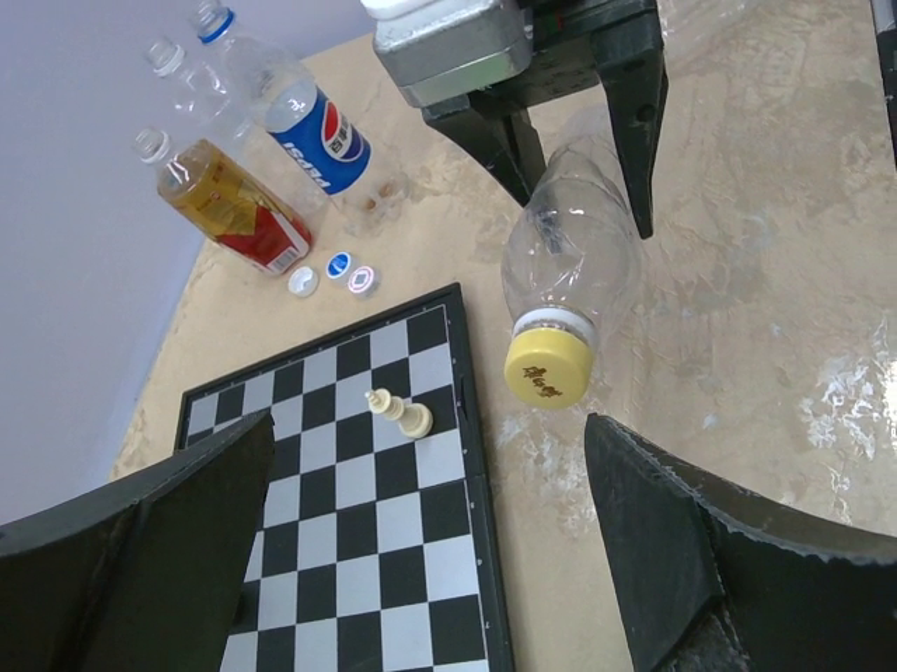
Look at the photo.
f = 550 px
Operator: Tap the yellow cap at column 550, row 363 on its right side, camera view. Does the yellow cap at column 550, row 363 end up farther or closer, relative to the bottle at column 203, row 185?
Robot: closer
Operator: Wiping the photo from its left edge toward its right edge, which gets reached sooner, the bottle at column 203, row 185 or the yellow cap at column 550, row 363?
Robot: the bottle
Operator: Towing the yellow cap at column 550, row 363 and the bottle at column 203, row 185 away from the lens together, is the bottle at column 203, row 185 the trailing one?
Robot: no
